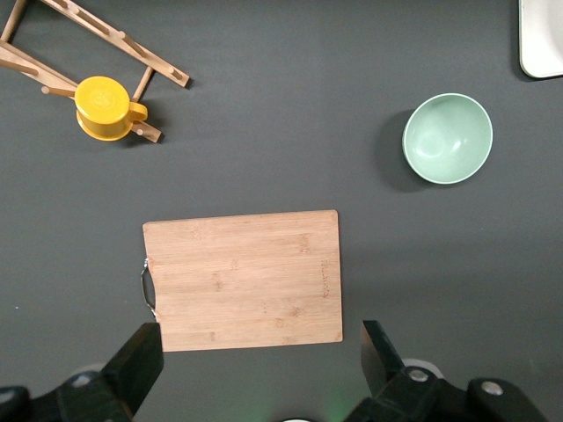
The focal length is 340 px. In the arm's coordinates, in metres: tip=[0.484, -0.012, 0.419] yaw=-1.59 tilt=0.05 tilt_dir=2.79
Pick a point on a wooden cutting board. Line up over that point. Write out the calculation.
Wooden cutting board: at (243, 280)
Going straight down, the gripper lands at: (282, 217)
Error right in the image ~ -0.071 m
Error up in the image ~ -0.110 m
Image right, in the arm's axes = (cos(yaw), sin(yaw)) = (cos(-1.59), sin(-1.59)) = (-0.019, -1.000)
Image up, in the arm's axes = (-sin(yaw), cos(yaw)) = (1.000, -0.019)
Move = error right * image right + error up * image up = -0.071 * (-0.019, -1.000) + (-0.110) * (1.000, -0.019) = (-0.109, 0.073) m
New position = tip + move = (0.484, -0.012) + (-0.109, 0.073) = (0.375, 0.061) m
Length of the move = sqrt((-0.109)**2 + 0.073**2) = 0.131 m
Lined up before moving (within 0.02 m)? 0.131 >= 0.02, so no
